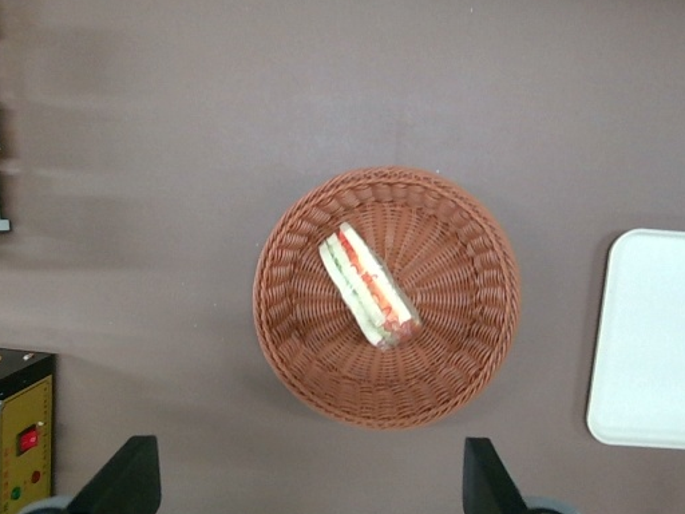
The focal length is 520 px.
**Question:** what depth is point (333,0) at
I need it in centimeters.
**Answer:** roughly 59.5 centimeters

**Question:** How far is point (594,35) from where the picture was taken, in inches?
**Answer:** roughly 23.2 inches

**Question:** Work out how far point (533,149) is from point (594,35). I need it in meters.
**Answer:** roughly 0.142 meters

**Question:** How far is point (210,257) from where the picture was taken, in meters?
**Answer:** roughly 0.625 meters

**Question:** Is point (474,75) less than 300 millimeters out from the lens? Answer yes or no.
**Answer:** no

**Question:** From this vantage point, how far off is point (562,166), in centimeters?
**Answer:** roughly 60.3 centimeters

